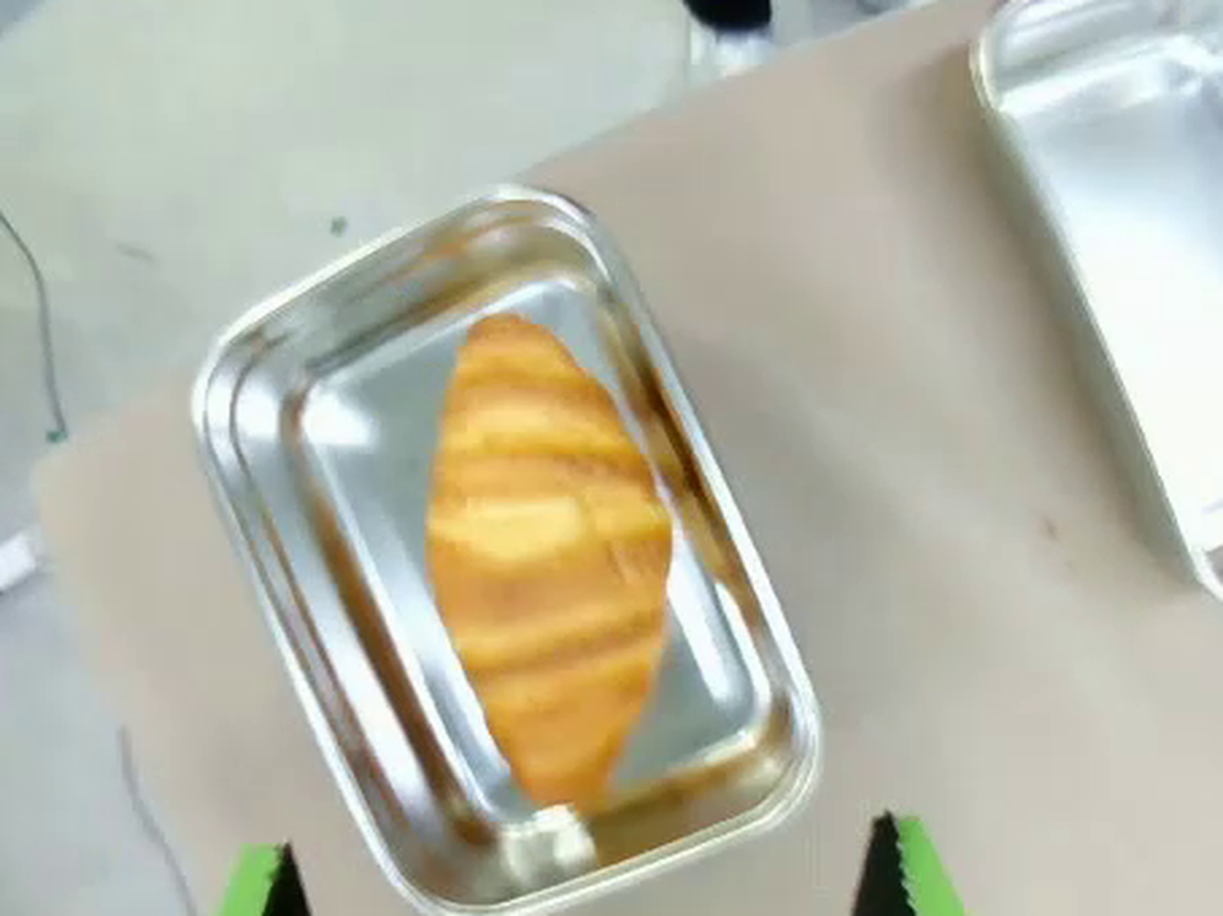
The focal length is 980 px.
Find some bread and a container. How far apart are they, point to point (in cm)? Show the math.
Bread: at (544, 576), depth: about 25.9 cm
Container: at (276, 376), depth: about 28.4 cm
Gap in the image plane: about 10.0 cm
Depth gap = 28.4 - 25.9 = 2.5 cm
Straight-line distance = sqrt(gap in the image plane^2 + depth gap^2) = sqrt(10.0^2 + 2.5^2) = 10.3 cm
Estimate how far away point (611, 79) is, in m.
1.131
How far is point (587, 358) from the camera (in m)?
0.287
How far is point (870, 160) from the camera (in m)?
0.267
